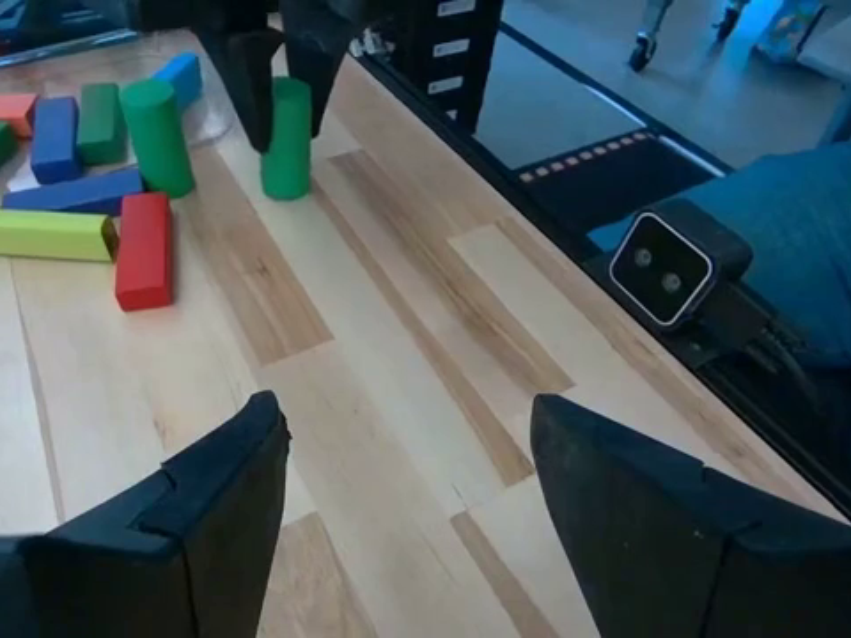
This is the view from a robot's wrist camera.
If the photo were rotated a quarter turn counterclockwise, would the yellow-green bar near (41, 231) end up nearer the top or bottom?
bottom
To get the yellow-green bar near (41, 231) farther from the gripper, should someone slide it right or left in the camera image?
left
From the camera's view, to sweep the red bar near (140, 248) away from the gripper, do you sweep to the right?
no
